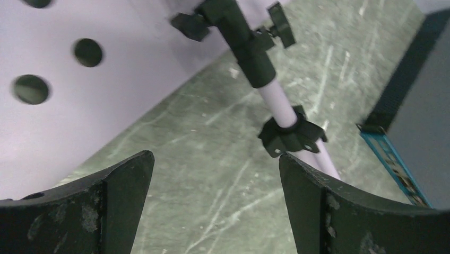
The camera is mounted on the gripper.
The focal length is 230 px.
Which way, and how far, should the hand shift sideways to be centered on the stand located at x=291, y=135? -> Right 7.0 centimetres
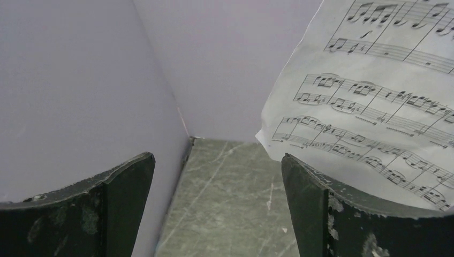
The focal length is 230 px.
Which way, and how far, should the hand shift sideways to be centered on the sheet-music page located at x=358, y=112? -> Right 9.2 centimetres
